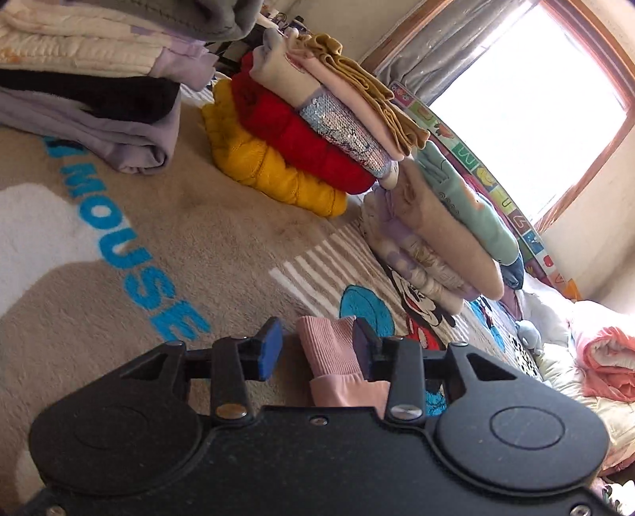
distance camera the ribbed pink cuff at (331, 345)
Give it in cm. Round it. Estimated at 19 cm.
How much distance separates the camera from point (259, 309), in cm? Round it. Roughly 20 cm.
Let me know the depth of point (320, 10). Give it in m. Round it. Approximately 1.53 m.
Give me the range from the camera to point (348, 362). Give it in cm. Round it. About 19 cm.
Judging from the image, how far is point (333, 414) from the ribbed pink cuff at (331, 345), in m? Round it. roughly 0.14 m
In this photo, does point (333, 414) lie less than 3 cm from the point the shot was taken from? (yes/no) no
